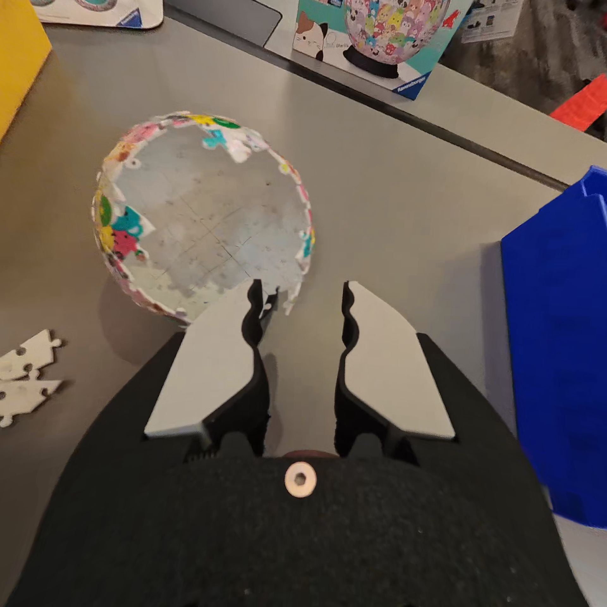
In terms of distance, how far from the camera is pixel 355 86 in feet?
1.189

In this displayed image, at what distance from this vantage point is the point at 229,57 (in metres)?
0.327

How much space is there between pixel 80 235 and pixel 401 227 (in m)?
0.318

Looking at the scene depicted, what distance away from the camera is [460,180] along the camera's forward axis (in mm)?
346

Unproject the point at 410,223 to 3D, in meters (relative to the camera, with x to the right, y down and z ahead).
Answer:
(0.127, -0.095, 0.303)

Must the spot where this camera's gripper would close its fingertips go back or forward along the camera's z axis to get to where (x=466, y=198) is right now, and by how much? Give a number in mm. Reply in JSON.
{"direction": "forward", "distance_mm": 195}

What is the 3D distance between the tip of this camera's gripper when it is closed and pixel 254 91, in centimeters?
31.3

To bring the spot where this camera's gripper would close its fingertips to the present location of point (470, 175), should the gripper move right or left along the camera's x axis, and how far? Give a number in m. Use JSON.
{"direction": "right", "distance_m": 0.233}

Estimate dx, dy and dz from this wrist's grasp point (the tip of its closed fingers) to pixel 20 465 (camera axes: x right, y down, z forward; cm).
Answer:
(-18.3, 11.6, 2.2)

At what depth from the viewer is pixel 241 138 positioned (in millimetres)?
118

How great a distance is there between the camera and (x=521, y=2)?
4.536ft

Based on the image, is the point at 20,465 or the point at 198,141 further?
the point at 20,465

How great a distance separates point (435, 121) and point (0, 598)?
0.616m

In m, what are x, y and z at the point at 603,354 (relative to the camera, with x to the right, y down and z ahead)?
(0.227, 0.039, 0.193)

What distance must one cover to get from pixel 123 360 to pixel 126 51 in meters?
0.354

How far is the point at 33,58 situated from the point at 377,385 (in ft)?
1.402

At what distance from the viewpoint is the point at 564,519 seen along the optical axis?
0.229 metres

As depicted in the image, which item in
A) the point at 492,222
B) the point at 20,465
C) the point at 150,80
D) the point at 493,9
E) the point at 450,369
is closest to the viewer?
the point at 450,369

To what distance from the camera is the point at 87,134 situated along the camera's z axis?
0.250 meters

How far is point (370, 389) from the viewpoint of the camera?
71mm

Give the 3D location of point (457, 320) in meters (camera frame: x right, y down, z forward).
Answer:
(0.166, 0.018, 0.274)

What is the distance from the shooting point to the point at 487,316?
0.284 m

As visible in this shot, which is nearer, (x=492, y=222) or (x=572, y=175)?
(x=492, y=222)

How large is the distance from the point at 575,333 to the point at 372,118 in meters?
0.337

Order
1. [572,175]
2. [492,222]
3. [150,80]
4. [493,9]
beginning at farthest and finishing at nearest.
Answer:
[493,9]
[572,175]
[492,222]
[150,80]

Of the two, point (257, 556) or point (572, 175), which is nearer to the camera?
point (257, 556)

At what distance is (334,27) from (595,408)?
48.8 centimetres
